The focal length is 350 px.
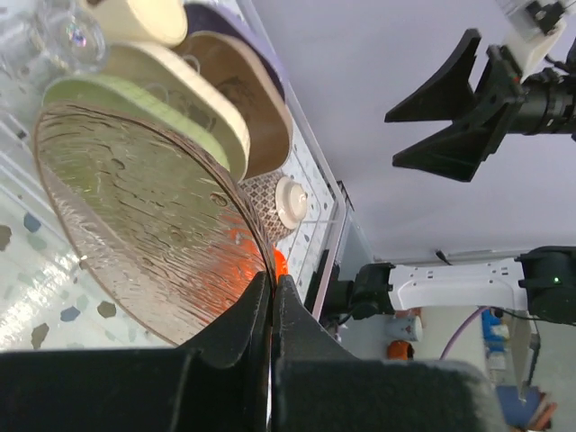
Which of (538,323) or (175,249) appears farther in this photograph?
(538,323)

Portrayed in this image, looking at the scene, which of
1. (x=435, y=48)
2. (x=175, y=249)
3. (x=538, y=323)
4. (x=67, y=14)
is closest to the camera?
(x=175, y=249)

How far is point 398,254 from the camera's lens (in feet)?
3.22

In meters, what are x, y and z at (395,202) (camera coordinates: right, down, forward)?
(0.248, -0.039, 0.854)

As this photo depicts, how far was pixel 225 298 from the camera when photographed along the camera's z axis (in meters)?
0.17

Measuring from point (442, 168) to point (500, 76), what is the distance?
9.7 centimetres

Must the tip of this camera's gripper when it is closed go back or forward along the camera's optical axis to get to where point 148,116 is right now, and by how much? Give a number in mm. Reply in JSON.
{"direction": "forward", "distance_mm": 73}

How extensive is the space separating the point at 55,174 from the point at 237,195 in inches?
3.47

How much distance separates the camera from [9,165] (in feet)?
0.88

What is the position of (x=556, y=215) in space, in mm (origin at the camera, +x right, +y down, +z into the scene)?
(563, -7, 742)

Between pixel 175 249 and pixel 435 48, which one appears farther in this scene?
pixel 435 48

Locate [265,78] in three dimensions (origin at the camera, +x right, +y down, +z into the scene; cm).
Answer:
(-2.6, -12.5, 31.2)

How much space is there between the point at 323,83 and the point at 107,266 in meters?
0.61

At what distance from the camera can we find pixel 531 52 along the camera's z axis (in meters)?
0.30

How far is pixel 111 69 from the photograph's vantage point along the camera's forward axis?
0.829ft

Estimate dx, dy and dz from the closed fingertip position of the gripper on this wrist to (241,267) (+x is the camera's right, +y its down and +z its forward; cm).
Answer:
(-1.6, -0.2, 1.3)

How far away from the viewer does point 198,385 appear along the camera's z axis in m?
0.04

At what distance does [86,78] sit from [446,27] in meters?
0.56

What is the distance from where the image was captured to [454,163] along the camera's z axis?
1.166 ft

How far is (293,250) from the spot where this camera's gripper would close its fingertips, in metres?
0.48

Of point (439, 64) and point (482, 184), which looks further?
point (482, 184)

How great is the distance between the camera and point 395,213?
34.67 inches

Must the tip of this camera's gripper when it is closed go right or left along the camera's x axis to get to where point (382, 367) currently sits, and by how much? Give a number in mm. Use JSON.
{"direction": "right", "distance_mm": 16}

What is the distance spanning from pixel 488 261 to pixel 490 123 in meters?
0.65

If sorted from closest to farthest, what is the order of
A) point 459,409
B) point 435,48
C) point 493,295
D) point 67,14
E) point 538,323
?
point 459,409 → point 67,14 → point 493,295 → point 435,48 → point 538,323

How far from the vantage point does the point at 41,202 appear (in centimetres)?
28.4

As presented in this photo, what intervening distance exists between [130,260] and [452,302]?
20.14 inches
